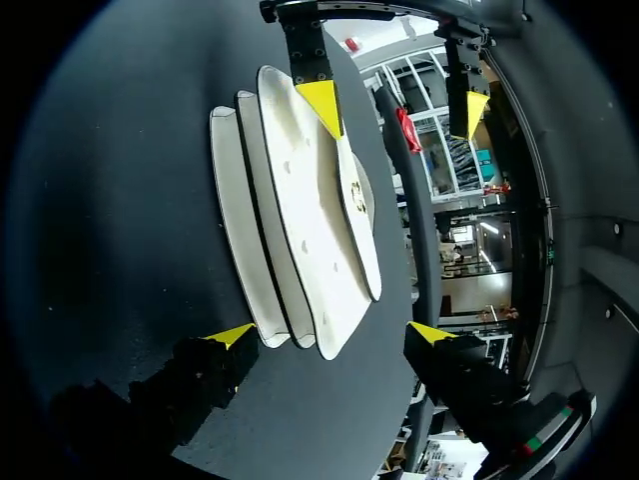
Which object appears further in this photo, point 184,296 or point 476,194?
point 476,194

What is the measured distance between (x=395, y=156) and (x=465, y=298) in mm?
4869

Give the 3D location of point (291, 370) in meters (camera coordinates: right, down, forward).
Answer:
(-0.037, 0.111, 0.166)

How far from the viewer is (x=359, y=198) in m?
0.179

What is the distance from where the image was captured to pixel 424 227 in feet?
3.195

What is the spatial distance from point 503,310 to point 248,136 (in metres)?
3.759

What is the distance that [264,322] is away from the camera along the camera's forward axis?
147 millimetres

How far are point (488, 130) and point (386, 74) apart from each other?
2273 mm

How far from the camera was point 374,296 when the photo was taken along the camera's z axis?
0.185 metres

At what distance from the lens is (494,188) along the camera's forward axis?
1.904 m

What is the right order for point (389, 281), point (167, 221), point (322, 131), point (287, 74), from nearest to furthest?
point (167, 221)
point (322, 131)
point (287, 74)
point (389, 281)

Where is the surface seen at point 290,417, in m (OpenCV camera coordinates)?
(-0.040, 0.162, 0.152)

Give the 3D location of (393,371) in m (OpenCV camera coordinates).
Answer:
(0.140, 0.277, 0.404)

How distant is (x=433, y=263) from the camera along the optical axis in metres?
1.130

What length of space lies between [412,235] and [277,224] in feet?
3.256

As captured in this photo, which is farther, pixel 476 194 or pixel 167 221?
pixel 476 194

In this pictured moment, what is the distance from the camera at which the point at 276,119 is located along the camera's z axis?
0.340 feet

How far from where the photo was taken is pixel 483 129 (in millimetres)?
2845

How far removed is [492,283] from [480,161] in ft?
11.516

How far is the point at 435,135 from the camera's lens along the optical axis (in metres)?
2.613

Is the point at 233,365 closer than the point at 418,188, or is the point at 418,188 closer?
the point at 233,365

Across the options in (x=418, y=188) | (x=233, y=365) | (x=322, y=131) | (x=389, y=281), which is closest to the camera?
(x=233, y=365)

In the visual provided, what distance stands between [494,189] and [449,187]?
653 millimetres
